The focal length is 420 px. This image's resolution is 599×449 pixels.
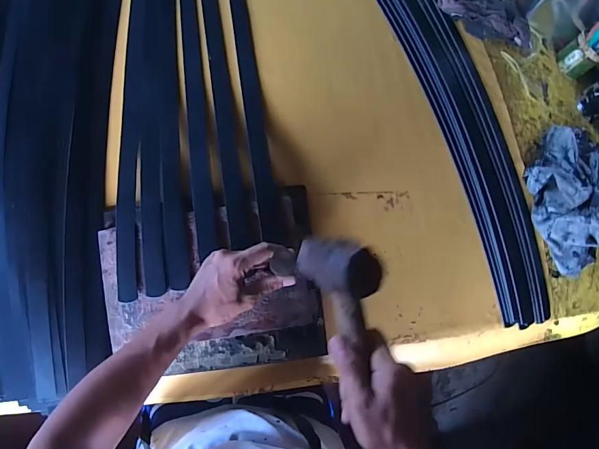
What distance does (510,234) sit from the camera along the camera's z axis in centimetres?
64.8

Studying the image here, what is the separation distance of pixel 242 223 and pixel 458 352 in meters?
0.391

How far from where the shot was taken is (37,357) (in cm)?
47.1

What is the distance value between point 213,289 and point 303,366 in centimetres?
19.9

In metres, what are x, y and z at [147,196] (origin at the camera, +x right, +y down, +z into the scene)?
(-0.212, -0.046, 0.569)

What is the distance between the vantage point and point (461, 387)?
4.552 ft

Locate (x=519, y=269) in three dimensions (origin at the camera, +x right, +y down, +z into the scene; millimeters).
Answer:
(370, 56, 635)

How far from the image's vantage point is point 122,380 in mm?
368

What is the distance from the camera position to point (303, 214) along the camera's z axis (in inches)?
23.93

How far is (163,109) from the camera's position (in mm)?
620

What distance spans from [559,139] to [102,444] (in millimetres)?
879

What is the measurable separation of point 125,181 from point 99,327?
21.5 cm

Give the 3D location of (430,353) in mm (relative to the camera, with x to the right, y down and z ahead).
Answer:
(206, 190, 605)

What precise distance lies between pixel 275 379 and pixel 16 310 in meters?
0.394

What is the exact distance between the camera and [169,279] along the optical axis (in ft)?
1.772

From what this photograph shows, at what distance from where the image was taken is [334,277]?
344 millimetres

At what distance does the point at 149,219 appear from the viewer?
0.558 meters
